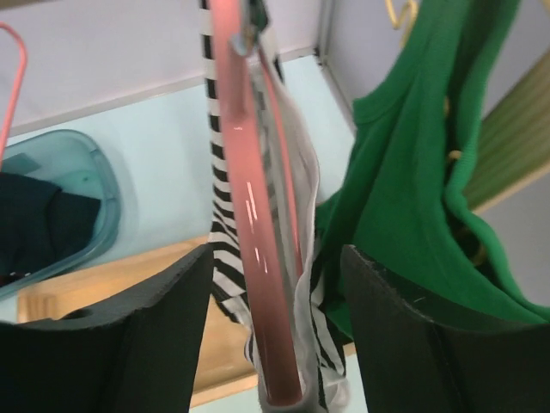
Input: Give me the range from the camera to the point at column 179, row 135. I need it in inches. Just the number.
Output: 26.7
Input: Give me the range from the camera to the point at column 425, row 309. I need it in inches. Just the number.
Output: 3.1
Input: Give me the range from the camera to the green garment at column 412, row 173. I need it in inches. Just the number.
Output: 9.5
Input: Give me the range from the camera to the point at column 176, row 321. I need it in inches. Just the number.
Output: 3.6
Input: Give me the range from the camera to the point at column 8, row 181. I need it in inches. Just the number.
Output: 20.7
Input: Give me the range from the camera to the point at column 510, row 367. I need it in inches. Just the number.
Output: 1.8
